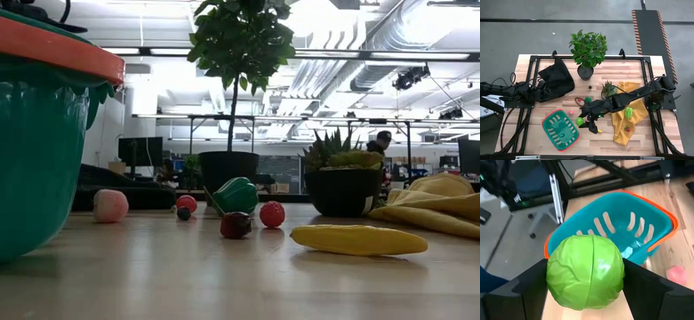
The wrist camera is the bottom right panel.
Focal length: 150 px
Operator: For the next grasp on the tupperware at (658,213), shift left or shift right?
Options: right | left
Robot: right
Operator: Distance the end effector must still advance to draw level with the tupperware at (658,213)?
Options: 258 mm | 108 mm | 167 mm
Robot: 167 mm
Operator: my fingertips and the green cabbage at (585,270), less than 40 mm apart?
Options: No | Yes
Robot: Yes
